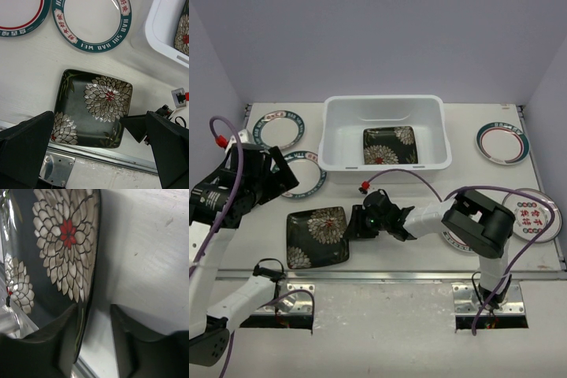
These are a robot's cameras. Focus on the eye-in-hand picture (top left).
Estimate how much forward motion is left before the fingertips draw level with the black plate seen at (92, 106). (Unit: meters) The black plate seen at (92, 106) is 0.155 m ahead.
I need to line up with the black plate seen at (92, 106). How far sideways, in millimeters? Should be 27 mm left.
